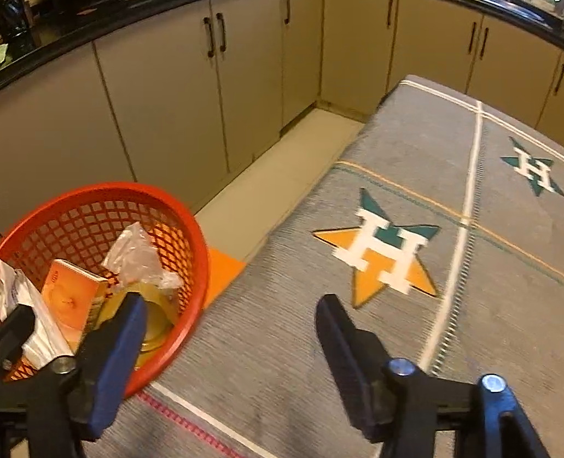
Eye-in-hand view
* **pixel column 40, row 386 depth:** 0.060 m.
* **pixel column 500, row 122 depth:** 0.393 m.
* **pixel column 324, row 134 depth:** 1.582 m.
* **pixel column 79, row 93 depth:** 0.584 m.
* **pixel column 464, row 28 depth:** 1.033 m.
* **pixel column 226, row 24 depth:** 0.875 m.
